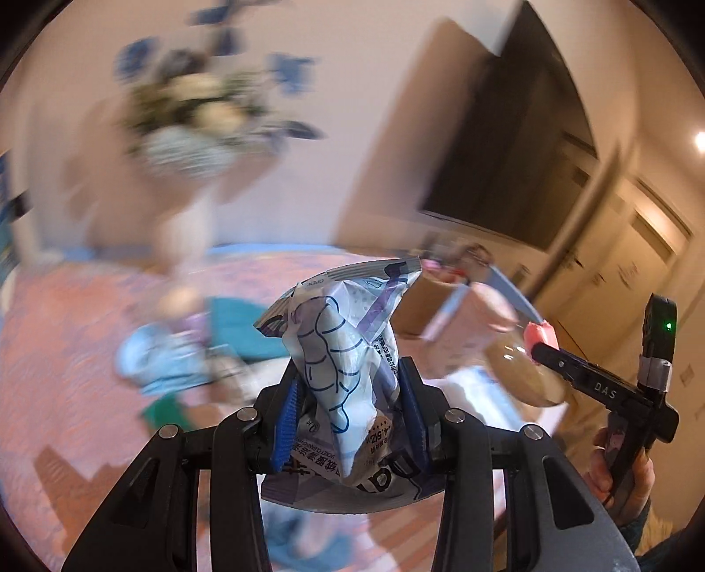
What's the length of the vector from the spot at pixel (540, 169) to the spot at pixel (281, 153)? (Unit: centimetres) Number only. 65
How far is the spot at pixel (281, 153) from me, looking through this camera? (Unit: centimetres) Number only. 38
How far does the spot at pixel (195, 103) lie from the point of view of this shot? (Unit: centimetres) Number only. 20
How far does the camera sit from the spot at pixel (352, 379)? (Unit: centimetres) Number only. 9
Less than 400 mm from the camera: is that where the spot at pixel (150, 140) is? yes
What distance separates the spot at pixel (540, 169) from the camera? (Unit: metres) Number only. 0.54
